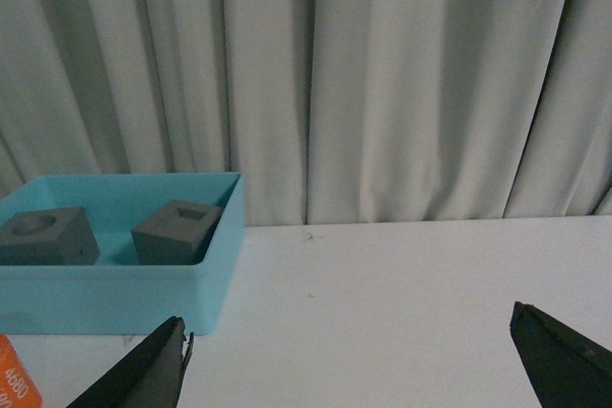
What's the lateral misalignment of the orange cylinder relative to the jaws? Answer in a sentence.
Centering the tool tip on the orange cylinder calls for a sideways translation of 26.4cm left.
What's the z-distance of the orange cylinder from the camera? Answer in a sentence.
In this image, the depth of the orange cylinder is roughly 34.9cm.
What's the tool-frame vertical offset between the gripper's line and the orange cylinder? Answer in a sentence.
For the arm to point straight at the orange cylinder, its up/down shift in the gripper's own frame is 23.2cm down.
